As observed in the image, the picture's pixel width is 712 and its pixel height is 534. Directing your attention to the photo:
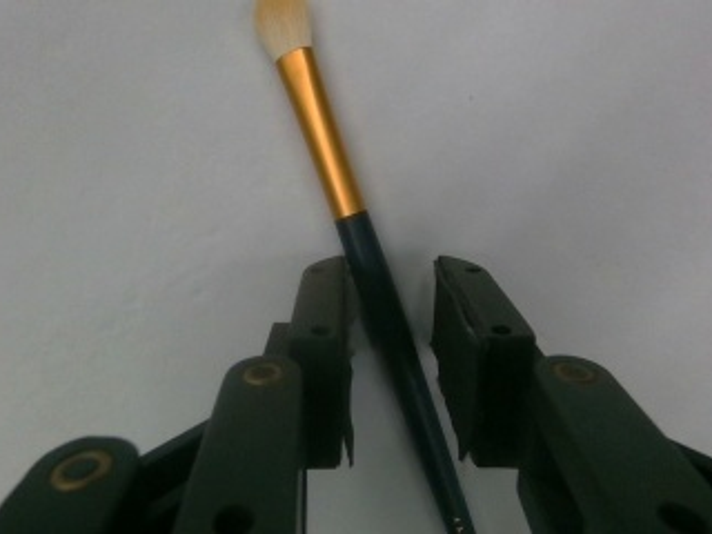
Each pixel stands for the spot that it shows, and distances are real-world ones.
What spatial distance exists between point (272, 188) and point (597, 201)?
0.075 m

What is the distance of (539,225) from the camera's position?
0.112 meters

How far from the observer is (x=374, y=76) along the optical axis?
107 millimetres

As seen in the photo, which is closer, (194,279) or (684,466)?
(684,466)

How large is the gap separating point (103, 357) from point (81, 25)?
0.240 feet

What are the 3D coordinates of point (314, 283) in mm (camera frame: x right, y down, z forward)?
(-7, 3, 85)

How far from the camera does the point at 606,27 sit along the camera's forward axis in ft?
0.358

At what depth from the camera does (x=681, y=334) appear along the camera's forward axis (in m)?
0.117

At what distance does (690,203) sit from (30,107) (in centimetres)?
15.2

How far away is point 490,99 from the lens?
0.109m

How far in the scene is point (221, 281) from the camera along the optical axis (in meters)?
0.109

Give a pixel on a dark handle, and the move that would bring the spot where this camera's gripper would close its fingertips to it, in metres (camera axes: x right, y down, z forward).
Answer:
(377,294), offset (-0.003, 0.000, -0.004)

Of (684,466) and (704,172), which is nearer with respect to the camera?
(684,466)

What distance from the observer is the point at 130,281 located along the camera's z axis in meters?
0.107

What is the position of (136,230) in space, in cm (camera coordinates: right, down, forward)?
(-4.9, -0.8, 10.6)

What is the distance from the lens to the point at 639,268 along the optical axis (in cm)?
11.5

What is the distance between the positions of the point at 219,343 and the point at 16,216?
0.173 feet
